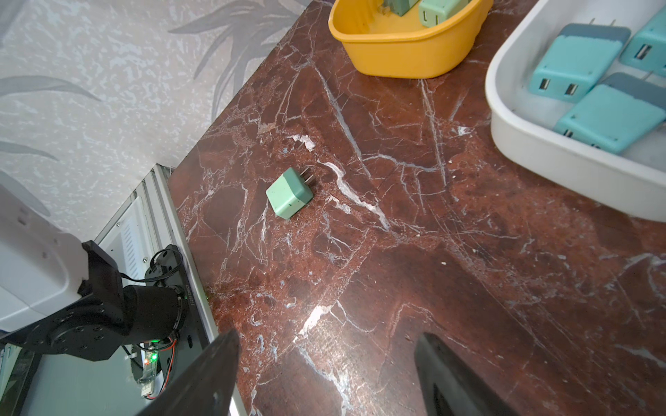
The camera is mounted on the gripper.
The estimated depth of the point at x=295, y=124 from the camera is 34.3 centimetres.
Looking through the camera, the point at x=533, y=81 is about 20.1 centimetres away.
Checking the point at x=385, y=265 against the point at x=337, y=120, the one with less depth is the point at x=385, y=265.
